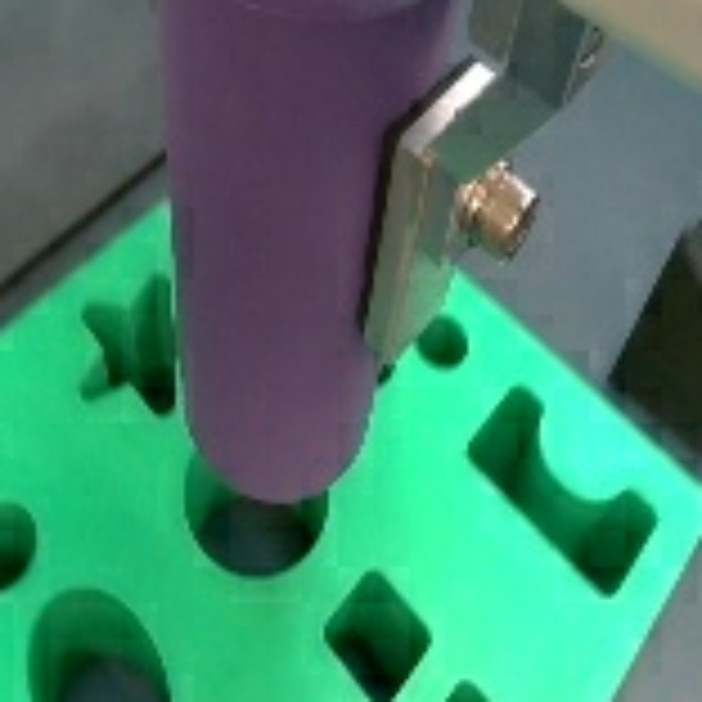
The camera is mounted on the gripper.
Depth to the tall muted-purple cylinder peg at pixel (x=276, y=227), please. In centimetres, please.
Roughly 11.7cm
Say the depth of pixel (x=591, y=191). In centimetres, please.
Roughly 43.4cm
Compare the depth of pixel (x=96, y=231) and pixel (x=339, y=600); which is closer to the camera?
Pixel (x=339, y=600)
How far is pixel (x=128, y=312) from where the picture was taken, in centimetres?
Roughly 28.9cm
